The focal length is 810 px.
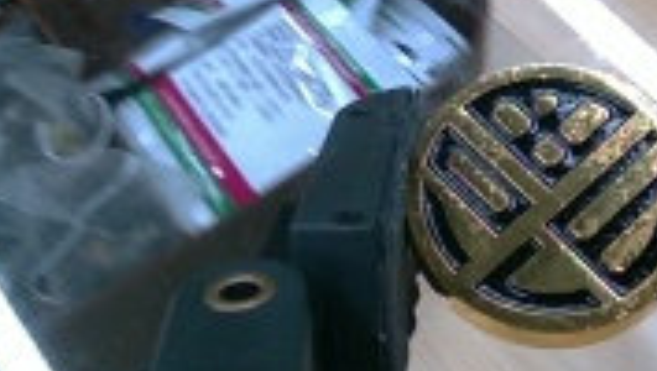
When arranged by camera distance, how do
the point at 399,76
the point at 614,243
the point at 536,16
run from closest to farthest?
the point at 614,243, the point at 399,76, the point at 536,16

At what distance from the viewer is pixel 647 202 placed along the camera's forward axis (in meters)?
0.08

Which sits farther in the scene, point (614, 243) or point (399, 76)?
point (399, 76)

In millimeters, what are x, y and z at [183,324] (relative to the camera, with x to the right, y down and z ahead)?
(-11, 11, 68)

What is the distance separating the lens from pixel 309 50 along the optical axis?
0.27 metres

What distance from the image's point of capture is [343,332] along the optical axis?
0.07m

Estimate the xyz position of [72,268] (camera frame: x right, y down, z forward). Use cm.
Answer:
(-6.8, 2.2, 23.9)

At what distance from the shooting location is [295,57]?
0.27 meters

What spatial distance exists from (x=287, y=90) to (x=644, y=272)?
7.66 inches

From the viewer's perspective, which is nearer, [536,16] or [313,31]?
[313,31]

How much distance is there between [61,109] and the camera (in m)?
0.27

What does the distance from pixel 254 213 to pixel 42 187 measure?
0.06 meters

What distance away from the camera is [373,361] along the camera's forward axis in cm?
7.6

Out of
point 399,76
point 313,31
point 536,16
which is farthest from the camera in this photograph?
point 536,16

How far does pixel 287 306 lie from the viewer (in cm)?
6.9

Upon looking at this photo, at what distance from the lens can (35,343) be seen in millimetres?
233

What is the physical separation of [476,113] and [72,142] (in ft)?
0.63

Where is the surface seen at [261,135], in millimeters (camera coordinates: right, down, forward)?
(-20, -16, 258)

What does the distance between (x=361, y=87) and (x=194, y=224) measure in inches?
2.61

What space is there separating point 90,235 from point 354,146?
16.7cm

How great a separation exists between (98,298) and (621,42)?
0.22 meters

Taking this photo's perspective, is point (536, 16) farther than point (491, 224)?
Yes

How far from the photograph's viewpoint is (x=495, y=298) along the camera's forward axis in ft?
0.27
